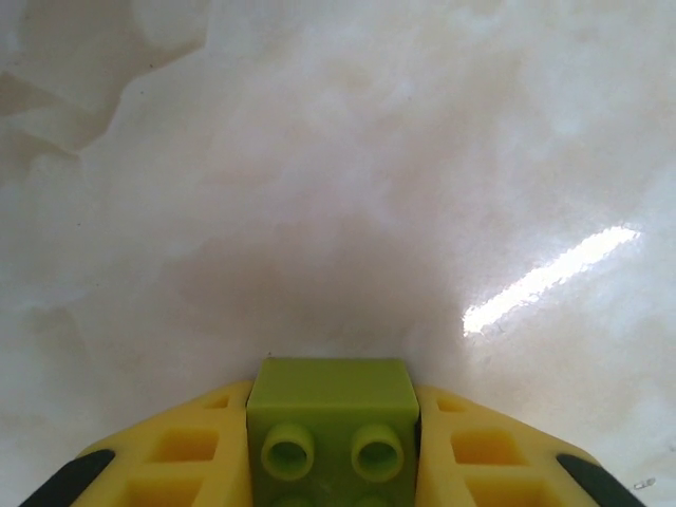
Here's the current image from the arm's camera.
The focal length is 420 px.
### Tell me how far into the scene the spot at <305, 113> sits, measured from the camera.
It's about 8.2cm away.

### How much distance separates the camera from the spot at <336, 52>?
Estimated at 7.9cm.

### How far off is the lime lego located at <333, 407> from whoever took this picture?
Approximately 7.5cm.

